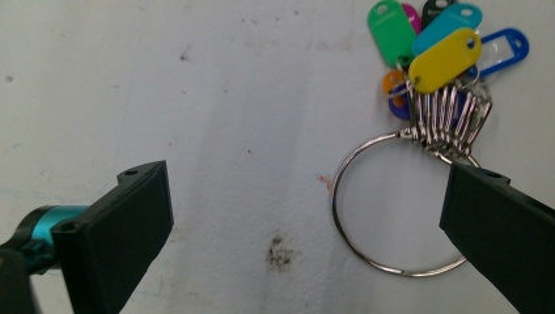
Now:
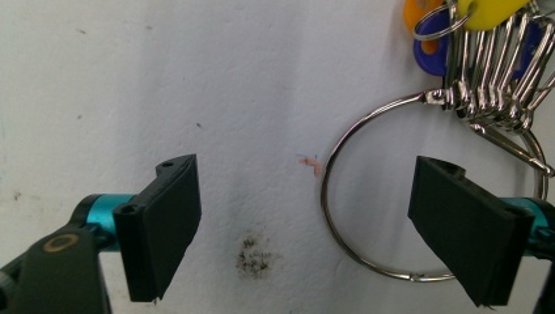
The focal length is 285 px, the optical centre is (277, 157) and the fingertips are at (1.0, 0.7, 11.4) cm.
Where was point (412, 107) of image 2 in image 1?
[394, 142]
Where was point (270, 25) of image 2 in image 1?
[300, 91]
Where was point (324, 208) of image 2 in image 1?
[334, 214]
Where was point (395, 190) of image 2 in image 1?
[386, 201]
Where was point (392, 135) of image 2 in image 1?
[381, 160]
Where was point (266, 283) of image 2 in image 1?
[288, 276]
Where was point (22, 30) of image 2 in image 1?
[147, 91]
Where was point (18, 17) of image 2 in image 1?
[147, 84]
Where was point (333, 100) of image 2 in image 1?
[340, 136]
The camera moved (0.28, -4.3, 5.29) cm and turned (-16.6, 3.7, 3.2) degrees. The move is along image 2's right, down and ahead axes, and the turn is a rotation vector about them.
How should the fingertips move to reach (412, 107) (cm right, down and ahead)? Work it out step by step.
Same point in image 1: (394, 142)
Lens distortion: small
Without the rotation = (394, 142) rotated by (16.6, -3.7, -3.2) degrees = (376, 50)
Shift in y = 50 - 107 = -57 px
Pixels from centre = 50 - 157 = -107 px
Depth = (focal length * move down - pixels from centre * move ahead) / shift = (285 * (-4.3) - (-107) * 5.29) / (-57) = (-1225.5 - (-566.03)) / (-57) = -659.47 / (-57) = 11.6 cm
Right of the camera = (x - centre x) * depth / focal length = (412 - 277) * 11.6 / 285 = 5.5 cm
Down from the camera = (y - centre y) * depth / focal length = (107 - 157) * 11.6 / 285 = -2.0 cm
From the fingertips = (right, down, depth) - fingertips = (5.5, -2.0, 11.6) - (1.0, 0.7, 11.4) = (4.5, -2.7, 0.2) cm
Between the fingers? no
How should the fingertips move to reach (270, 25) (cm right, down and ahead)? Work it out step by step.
Same point in image 1: (300, 91)
Lens distortion: small
Without the rotation = (300, 91) rotated by (16.6, -3.7, -3.2) degrees = (276, -6)
Shift in y = -6 - 25 = -31 px
Pixels from centre = -6 - 157 = -163 px
Depth = (focal length * move down - pixels from centre * move ahead) / shift = (285 * (-4.3) - (-163) * 5.29) / (-31) = (-1225.5 - (-862.27)) / (-31) = -363.23 / (-31) = 11.7 cm
Right of the camera = (x - centre x) * depth / focal length = (270 - 277) * 11.7 / 285 = -0.3 cm
Down from the camera = (y - centre y) * depth / focal length = (25 - 157) * 11.7 / 285 = -5.4 cm
From the fingertips = (right, down, depth) - fingertips = (-0.3, -5.4, 11.7) - (1.0, 0.7, 11.4) = (-1.3, -6.1, 0.3) cm
Between the fingers? no
